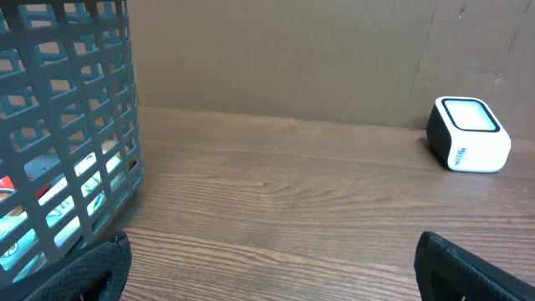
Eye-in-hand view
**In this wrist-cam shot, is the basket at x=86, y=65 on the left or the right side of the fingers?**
Left

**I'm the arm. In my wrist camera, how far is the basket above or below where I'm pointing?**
3.9 cm up

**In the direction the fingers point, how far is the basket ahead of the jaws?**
Approximately 15.4 cm

